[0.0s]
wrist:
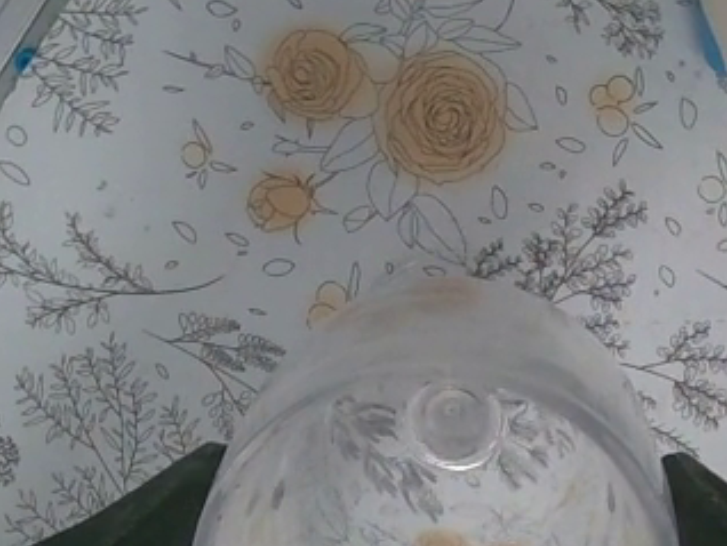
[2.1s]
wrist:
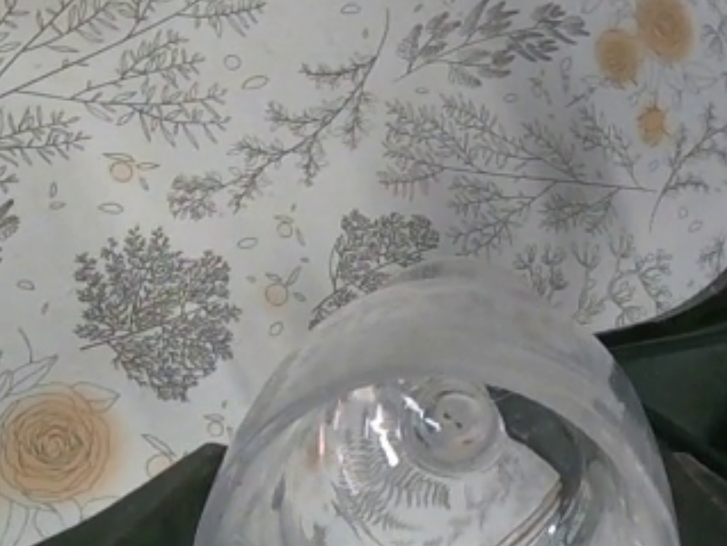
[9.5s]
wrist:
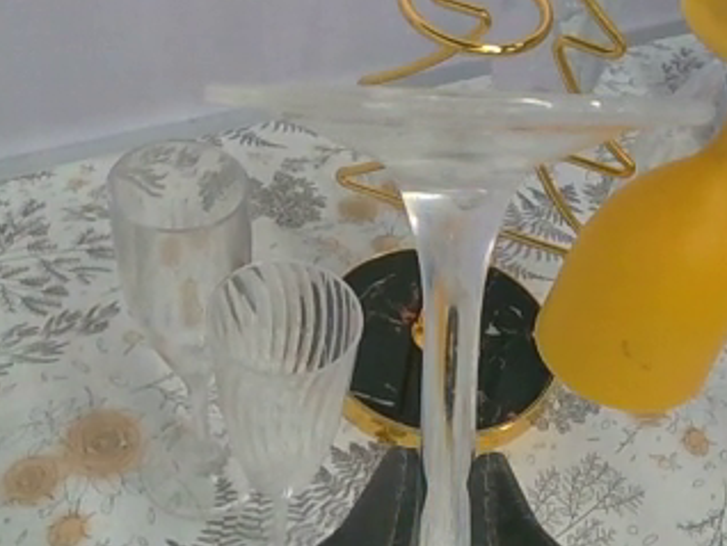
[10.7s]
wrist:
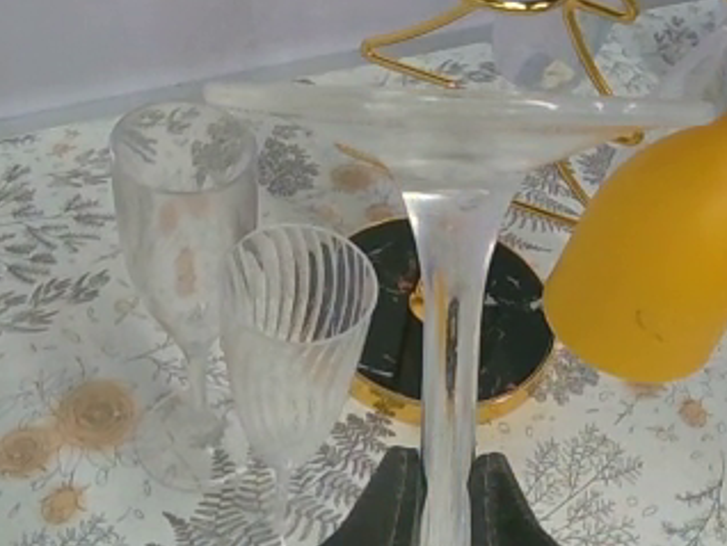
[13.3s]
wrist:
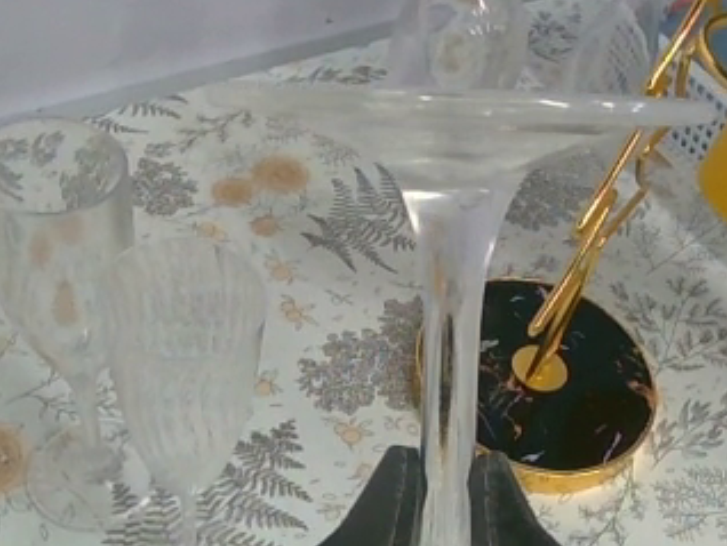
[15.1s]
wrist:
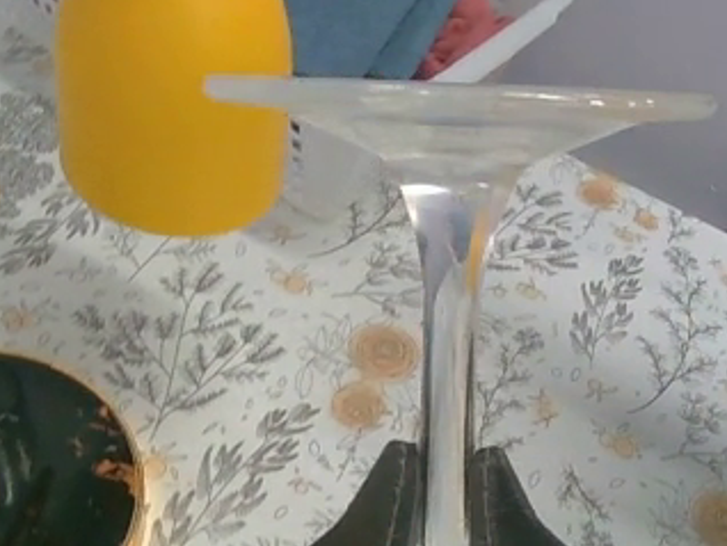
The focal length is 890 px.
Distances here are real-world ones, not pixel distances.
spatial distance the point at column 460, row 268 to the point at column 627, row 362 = 41 cm
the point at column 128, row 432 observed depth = 40 cm
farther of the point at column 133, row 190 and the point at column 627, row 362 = the point at column 627, row 362
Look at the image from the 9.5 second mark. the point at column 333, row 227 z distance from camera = 65 cm
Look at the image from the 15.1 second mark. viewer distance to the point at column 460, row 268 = 13 cm
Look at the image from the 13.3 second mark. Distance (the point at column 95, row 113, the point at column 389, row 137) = 60 cm
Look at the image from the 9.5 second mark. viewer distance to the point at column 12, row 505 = 48 cm
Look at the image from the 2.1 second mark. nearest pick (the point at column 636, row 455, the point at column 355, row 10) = the point at column 636, row 455
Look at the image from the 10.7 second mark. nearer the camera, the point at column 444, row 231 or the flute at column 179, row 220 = the point at column 444, row 231
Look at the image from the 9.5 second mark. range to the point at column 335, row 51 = 76 cm
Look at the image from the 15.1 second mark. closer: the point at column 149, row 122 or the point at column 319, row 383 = the point at column 149, row 122
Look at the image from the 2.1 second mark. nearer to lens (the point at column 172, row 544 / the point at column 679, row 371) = the point at column 172, row 544
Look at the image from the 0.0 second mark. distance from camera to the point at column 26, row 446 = 29 cm
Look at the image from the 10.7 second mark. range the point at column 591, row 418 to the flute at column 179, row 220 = 31 cm
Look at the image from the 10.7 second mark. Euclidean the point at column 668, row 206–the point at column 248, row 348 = 17 cm
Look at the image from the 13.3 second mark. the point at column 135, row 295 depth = 30 cm
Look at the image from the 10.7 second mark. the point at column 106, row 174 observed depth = 63 cm
